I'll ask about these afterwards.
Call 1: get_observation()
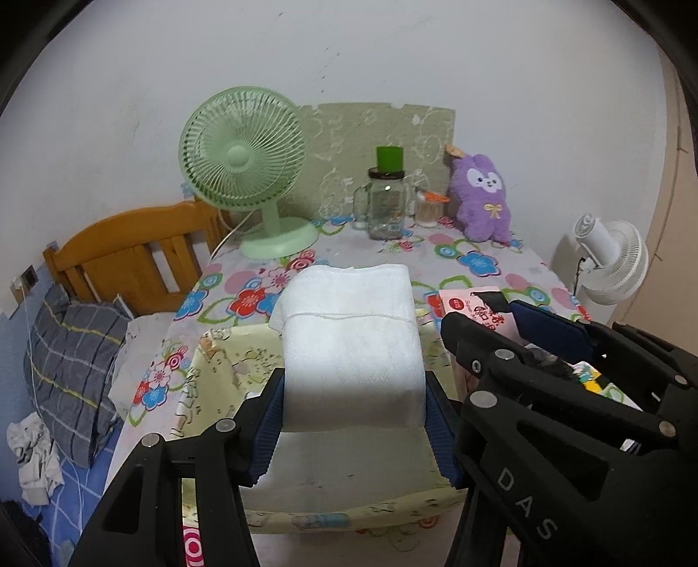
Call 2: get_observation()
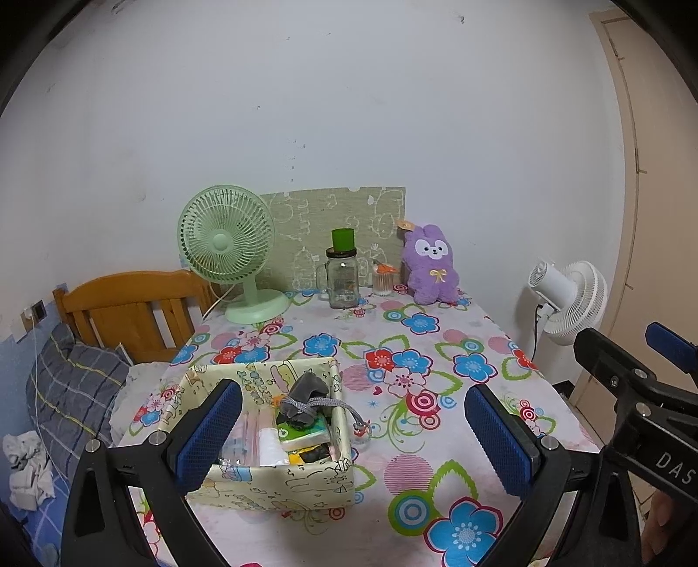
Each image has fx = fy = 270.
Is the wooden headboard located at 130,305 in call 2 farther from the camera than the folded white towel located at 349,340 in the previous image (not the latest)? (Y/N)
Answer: Y.
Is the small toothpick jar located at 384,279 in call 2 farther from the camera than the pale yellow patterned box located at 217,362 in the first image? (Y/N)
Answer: Y.
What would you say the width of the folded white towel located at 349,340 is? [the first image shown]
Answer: Around 6 centimeters.
